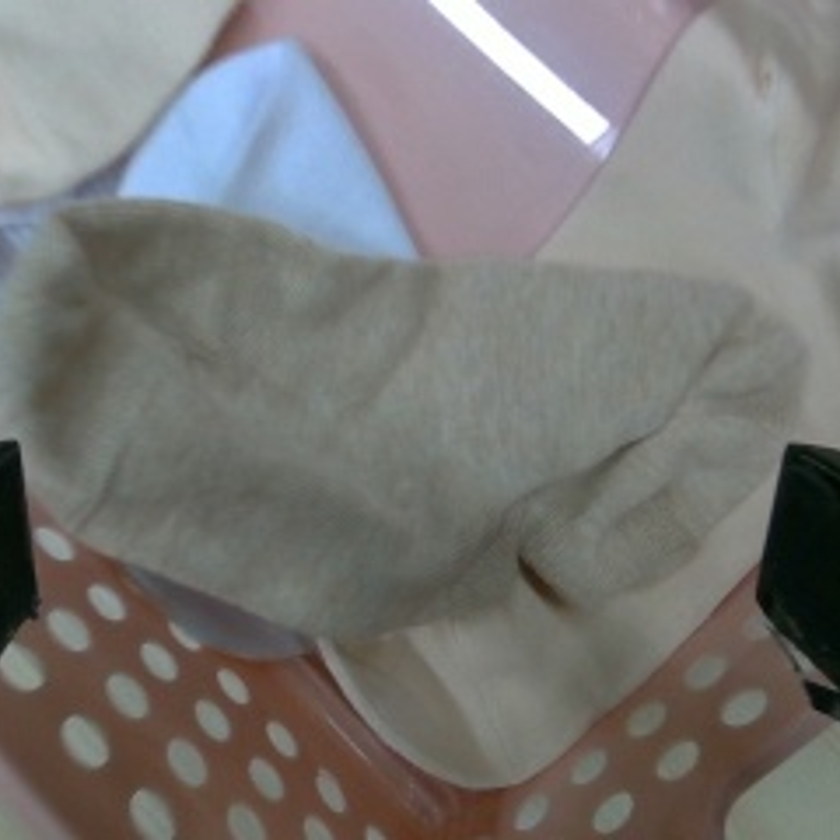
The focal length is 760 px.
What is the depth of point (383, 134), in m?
0.171
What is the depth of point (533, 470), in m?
0.152
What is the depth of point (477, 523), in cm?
14.9
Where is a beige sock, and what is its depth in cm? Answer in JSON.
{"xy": [323, 428], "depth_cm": 15.5}
